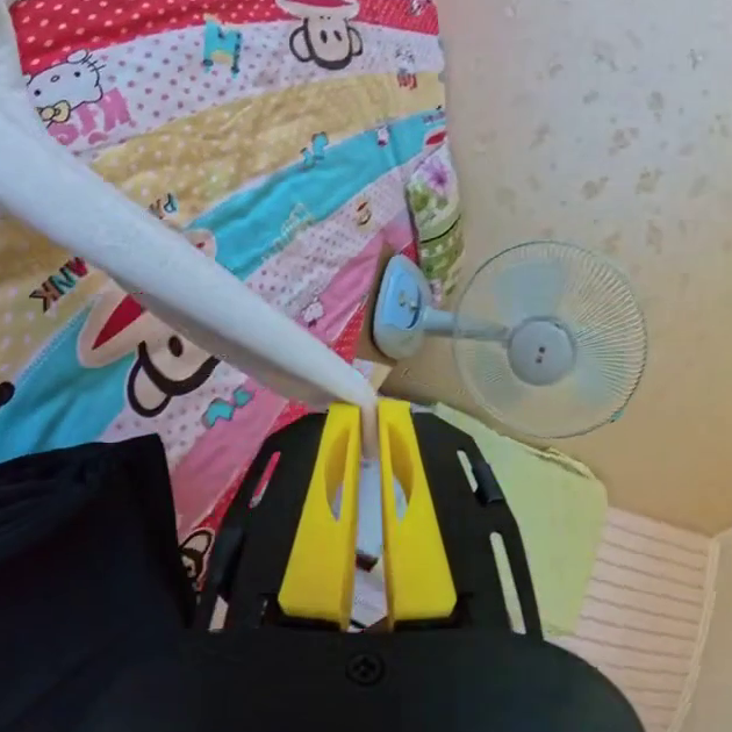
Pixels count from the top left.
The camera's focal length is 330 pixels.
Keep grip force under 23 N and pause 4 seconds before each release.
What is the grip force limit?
Under 23 N
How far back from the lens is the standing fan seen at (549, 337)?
21.0 inches.
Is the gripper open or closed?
It is mostly closed, with its jaws pinching something white.
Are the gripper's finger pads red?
No, the finger pads are yellow.
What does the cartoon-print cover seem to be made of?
It seems to be made of soft fabric.
